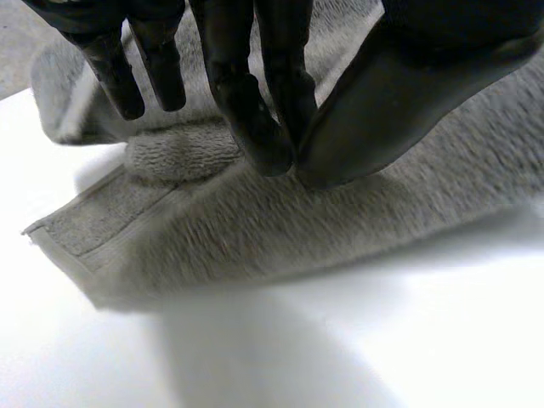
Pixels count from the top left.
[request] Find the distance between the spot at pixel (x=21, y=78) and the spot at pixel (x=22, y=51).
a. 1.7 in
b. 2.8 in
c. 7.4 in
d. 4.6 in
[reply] a
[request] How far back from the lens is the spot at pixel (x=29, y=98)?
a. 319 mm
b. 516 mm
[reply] b
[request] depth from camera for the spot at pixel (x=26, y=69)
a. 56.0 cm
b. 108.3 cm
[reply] a
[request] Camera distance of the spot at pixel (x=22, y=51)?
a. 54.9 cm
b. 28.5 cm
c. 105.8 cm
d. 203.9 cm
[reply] a
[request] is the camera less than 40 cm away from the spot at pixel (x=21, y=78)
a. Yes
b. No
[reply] b
